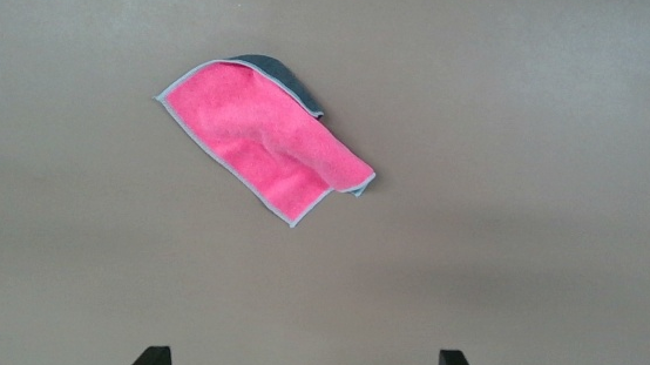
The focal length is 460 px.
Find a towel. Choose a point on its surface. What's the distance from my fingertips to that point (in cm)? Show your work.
Where the fingertips would meet: at (309, 358), depth ≈ 16.4 cm
Towel: at (244, 108), depth ≈ 55.8 cm
Forward = object depth - fingertip depth = 55.8 - 16.4 = 39.4 cm
Right of the fingertips ≈ -10.6 cm
Down from the fingertips ≈ -16.4 cm
Distance = sqrt(forward^2 + right^2 + down^2) = sqrt(39.4^2 + (-10.6)^2 + (-16.4)^2) = 44.0 cm
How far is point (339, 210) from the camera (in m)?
0.599
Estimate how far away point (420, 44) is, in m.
0.554
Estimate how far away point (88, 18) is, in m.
0.532
